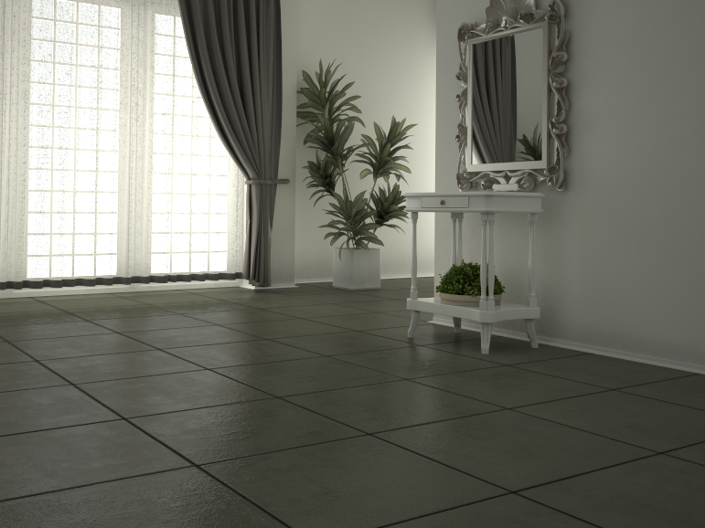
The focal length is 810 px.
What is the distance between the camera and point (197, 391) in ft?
10.4

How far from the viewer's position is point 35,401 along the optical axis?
9.74 feet

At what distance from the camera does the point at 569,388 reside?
3293 mm

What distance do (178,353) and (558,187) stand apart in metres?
2.11

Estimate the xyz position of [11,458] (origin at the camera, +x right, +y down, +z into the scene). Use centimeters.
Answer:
(-96, 54, 231)

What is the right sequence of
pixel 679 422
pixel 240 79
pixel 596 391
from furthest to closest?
1. pixel 240 79
2. pixel 596 391
3. pixel 679 422

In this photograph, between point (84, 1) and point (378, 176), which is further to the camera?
point (378, 176)

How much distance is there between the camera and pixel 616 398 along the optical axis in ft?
10.3

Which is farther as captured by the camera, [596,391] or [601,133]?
[601,133]

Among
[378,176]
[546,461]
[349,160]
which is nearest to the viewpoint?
[546,461]

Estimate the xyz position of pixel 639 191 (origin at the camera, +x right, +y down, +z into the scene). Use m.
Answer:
(1.37, -0.35, 3.86)

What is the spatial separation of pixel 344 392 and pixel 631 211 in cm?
173

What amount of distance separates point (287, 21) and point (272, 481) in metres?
5.69

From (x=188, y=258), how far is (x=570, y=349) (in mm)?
3474

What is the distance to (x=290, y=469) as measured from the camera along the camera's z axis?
224 centimetres

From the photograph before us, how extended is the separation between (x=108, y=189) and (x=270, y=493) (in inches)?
183

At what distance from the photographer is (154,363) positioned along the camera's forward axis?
3.71 m

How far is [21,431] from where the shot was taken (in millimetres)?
2578

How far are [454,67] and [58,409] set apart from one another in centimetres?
313

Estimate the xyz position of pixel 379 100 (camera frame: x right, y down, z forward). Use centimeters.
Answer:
(27, -167, 811)

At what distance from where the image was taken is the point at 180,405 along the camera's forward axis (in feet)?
9.66

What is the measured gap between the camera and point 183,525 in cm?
185

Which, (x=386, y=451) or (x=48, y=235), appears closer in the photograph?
(x=386, y=451)
